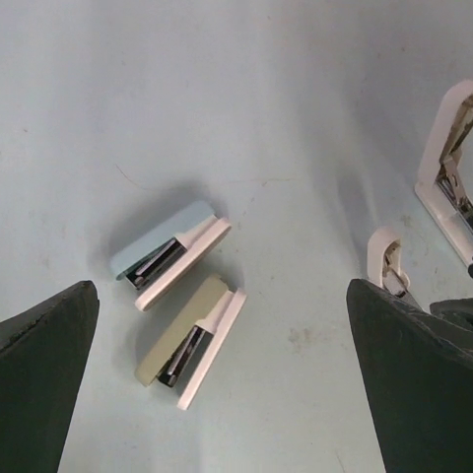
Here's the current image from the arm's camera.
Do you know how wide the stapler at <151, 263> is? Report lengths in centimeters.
4.6 centimeters.
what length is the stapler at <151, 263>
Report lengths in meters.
0.090 meters.
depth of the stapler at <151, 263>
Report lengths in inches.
13.7 inches.
